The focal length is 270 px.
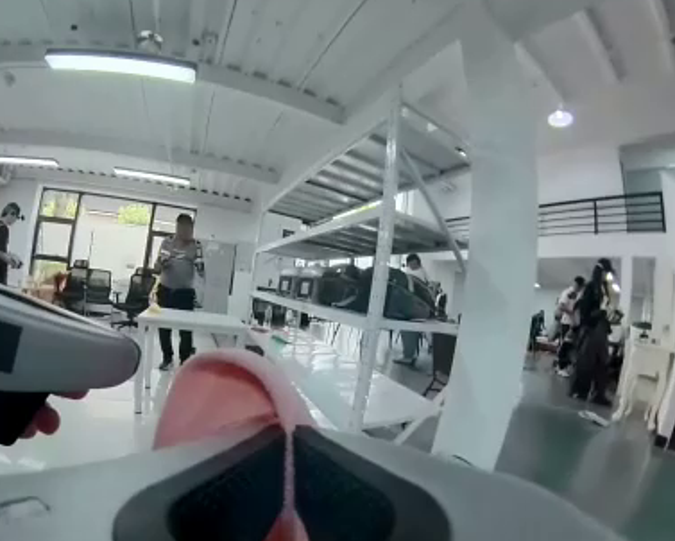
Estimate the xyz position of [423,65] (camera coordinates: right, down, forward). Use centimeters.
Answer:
(61.1, -137.0, 159.1)

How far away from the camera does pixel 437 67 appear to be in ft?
5.18

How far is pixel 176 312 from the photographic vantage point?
2.05 meters

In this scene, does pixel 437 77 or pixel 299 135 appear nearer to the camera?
pixel 437 77

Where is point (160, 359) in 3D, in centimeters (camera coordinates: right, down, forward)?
(-209.9, 105.2, 267.4)

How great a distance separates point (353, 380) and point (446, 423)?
1.932 feet

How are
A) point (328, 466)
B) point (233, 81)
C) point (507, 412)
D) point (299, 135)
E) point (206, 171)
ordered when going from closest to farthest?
1. point (328, 466)
2. point (507, 412)
3. point (233, 81)
4. point (299, 135)
5. point (206, 171)

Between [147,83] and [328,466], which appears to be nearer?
[328,466]

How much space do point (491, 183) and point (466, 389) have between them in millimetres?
881

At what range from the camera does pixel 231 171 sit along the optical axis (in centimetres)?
386.3

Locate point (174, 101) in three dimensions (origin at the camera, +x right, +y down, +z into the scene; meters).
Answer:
(-1.700, -1.905, 2.373)

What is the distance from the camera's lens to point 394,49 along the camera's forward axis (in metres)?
1.74

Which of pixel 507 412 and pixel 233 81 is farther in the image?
pixel 233 81

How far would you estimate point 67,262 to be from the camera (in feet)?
11.98

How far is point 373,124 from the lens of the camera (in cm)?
114.4

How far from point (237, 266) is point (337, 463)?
212.75 inches

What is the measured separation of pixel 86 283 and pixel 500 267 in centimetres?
593.4

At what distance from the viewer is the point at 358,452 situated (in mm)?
78

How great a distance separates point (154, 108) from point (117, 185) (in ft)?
8.99

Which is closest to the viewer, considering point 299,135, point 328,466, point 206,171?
point 328,466

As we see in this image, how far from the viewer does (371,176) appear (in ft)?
5.58

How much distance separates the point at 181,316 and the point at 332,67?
2416mm

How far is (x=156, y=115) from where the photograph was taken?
2.57 metres
